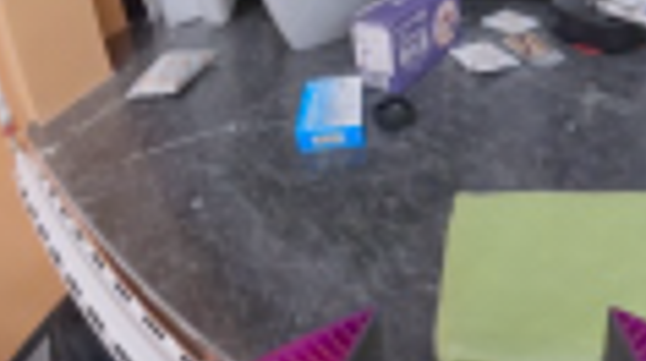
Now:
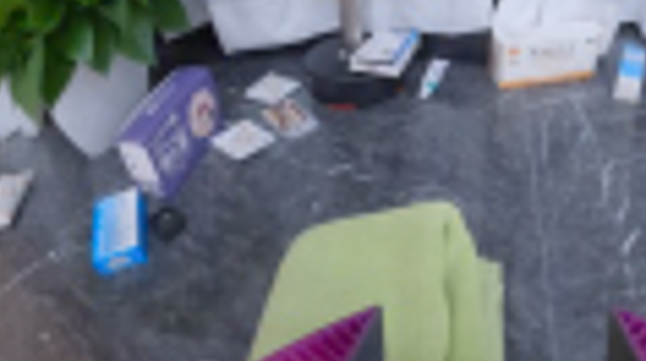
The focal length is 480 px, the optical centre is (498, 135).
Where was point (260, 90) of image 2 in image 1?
[496, 21]
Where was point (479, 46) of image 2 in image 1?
out of view
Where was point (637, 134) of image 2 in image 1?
out of view
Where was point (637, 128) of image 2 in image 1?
out of view
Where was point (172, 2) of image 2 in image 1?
out of view
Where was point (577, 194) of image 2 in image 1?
out of view
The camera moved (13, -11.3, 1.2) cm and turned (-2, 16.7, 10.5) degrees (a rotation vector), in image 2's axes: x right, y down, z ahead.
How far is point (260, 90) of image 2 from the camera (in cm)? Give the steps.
Match in image 1: (496, 21)
Lens distortion: too large to triangulate
Depth ≈ 70.7 cm
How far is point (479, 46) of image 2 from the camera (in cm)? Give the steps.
Match in image 1: out of view, so can't triangulate
Depth ≈ 77.9 cm
